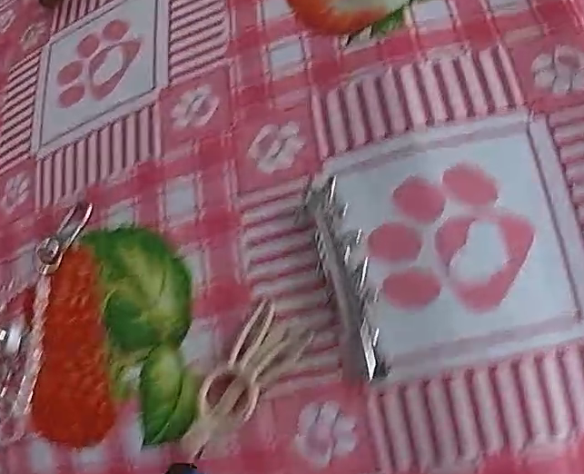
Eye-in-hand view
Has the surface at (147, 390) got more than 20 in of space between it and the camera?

No

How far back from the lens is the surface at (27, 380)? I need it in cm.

That's 20.5 cm.

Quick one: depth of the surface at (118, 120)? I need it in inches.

Looks like 8.7 in.

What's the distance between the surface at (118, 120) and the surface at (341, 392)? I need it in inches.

5.6 in or so.

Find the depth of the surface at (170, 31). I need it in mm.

That's 223 mm.

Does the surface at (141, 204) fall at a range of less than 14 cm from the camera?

No

